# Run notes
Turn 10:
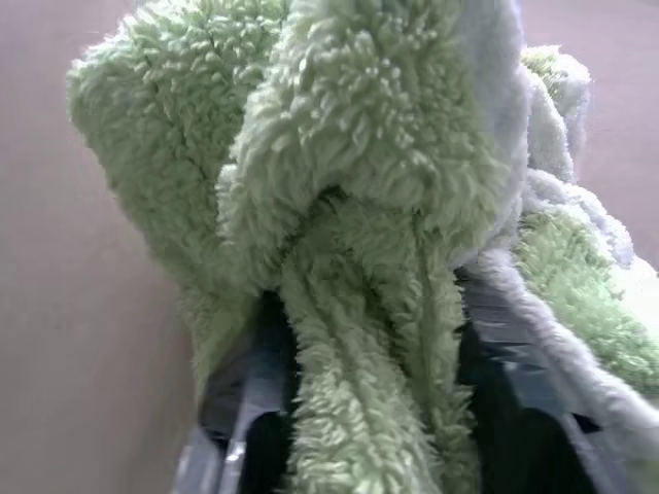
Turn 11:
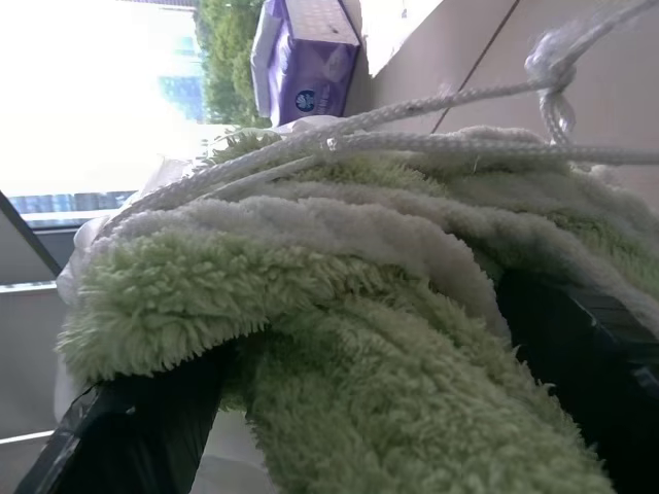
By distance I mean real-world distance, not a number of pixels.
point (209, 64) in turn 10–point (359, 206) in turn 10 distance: 1.5 in
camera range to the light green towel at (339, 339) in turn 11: 2.4 in
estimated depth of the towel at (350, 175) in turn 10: 2.4 in
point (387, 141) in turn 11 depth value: 3.0 in
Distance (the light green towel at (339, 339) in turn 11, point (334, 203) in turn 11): 0.9 in
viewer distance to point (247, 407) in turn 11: 2.7 in
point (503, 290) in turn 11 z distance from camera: 3.4 in
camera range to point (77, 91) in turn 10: 3.0 in
